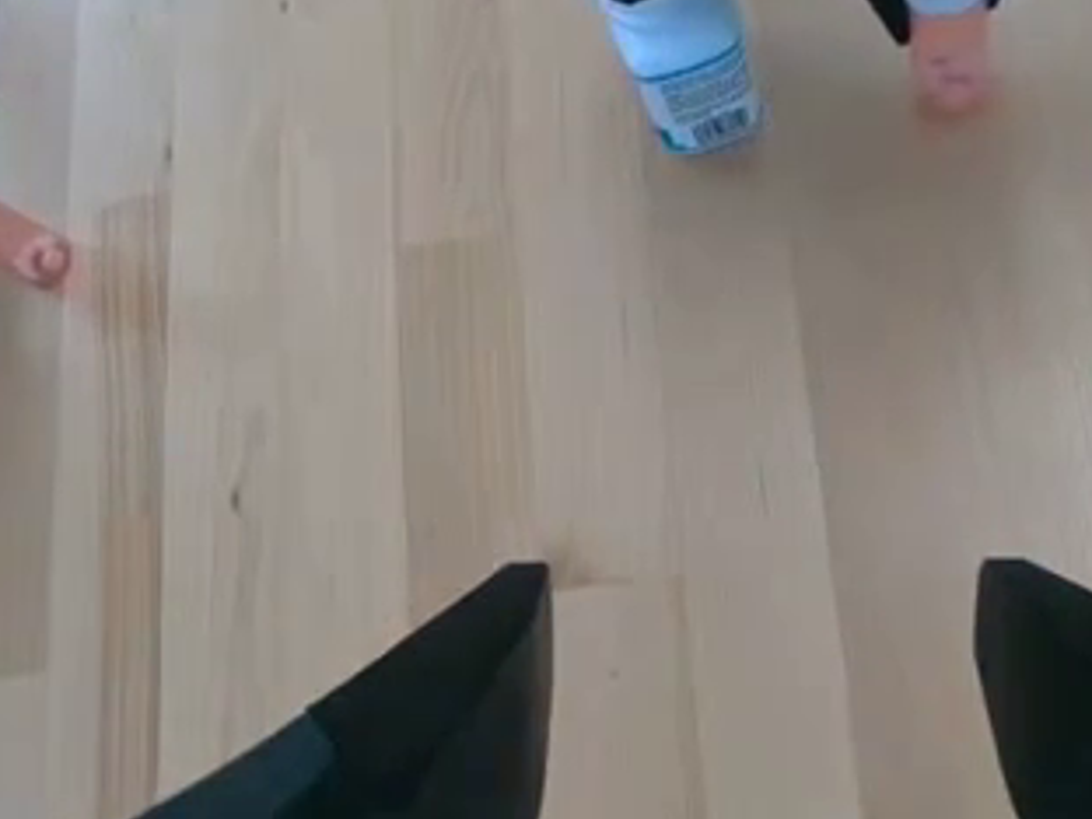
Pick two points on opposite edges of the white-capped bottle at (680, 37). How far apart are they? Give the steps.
Real size ≈ 3.6 cm
Edges: (627, 62), (735, 13)
Size in pixels = √((735 - 627)² + (62 - 13)²) = 119 px
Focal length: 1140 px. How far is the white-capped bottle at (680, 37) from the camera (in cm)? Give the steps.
Depth = focal length × real size / size in pixels = 1140 × 3.6 / 119 = 34.5 cm
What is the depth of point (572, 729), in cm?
35.9
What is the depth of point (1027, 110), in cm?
37.6
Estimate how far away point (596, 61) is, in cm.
41.7
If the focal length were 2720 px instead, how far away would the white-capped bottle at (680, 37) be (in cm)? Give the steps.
Depth = focal length × real size / size in pixels = 2720 × 3.6 / 119 = 82.3 cm
